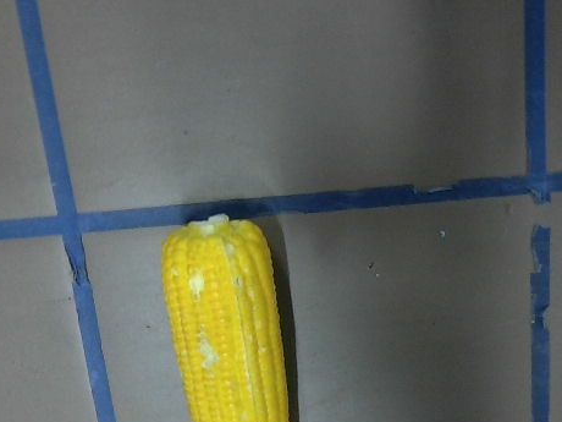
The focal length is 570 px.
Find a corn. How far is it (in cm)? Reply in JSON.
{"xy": [218, 275], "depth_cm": 22.1}
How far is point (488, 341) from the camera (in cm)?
27.2
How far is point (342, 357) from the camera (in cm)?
27.3
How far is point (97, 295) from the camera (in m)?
0.262
